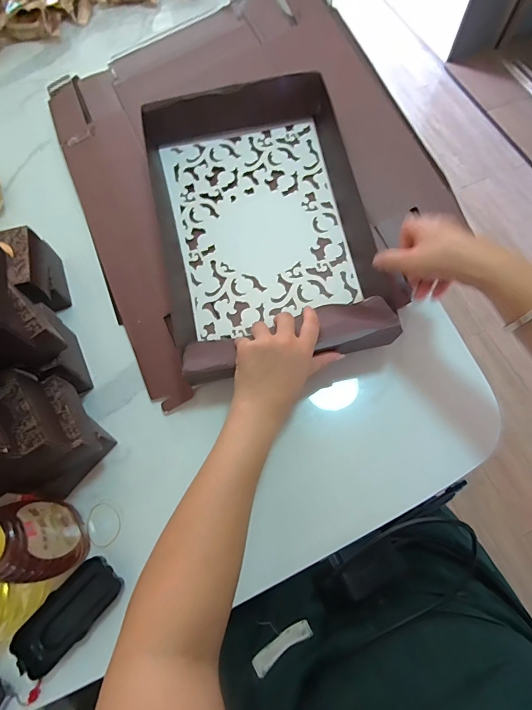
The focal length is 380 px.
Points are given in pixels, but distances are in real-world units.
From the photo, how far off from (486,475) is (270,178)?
3.463 ft

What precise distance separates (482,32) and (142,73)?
1867 millimetres

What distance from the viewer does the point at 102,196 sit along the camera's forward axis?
595mm

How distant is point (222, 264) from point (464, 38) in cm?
201.4

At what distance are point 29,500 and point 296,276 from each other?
40.9 cm

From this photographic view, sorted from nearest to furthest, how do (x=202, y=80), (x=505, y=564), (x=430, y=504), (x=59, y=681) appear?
(x=59, y=681) → (x=430, y=504) → (x=202, y=80) → (x=505, y=564)

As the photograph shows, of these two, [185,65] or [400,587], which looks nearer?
[400,587]

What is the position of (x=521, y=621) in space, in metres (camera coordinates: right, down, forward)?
(0.280, 0.292, 0.395)

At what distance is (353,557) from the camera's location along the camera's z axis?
0.395m

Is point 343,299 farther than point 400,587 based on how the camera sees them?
Yes

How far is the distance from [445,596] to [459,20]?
2.267 metres

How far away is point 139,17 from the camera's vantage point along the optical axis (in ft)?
2.613

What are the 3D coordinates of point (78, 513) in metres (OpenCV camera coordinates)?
(-0.216, 0.184, 0.441)

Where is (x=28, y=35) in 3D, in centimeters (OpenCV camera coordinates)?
(-45.0, -60.9, 75.1)

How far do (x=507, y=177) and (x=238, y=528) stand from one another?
1790mm

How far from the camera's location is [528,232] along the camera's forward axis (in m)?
1.428

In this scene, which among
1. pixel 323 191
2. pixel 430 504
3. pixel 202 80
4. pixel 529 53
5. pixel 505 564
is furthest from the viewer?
pixel 529 53

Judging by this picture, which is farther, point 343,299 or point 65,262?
point 65,262

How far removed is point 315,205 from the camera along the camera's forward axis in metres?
0.549

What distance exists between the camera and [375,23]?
5.869 ft

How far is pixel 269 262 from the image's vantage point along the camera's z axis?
52.6 centimetres

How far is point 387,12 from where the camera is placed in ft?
5.863

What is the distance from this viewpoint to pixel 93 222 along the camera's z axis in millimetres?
591
